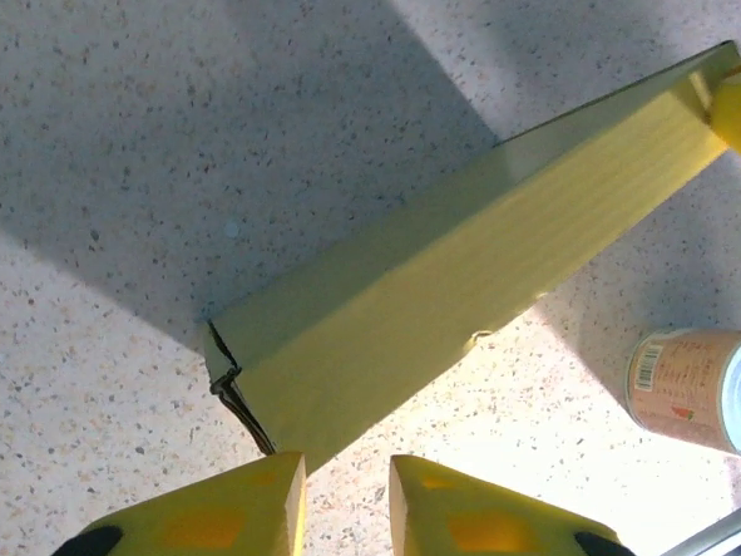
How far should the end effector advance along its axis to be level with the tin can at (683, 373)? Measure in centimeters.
16.4 centimeters
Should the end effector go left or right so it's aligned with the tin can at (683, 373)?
right
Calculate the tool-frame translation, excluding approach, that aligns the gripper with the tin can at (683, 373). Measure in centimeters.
right 19.3 centimeters, down 9.0 centimeters
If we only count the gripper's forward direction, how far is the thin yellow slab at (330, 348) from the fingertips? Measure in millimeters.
38 millimeters
